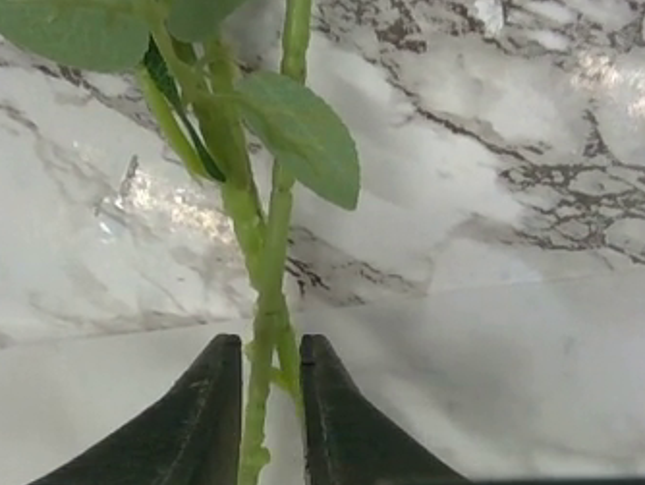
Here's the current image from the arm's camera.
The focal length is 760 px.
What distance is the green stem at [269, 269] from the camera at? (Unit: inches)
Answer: 6.7 in
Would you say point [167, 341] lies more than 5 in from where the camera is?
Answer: yes
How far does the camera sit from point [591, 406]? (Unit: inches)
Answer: 7.0 in
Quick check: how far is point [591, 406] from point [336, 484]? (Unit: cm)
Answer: 12.0 cm
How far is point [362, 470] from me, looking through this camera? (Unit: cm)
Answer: 8.1 cm
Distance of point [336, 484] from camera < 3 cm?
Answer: no
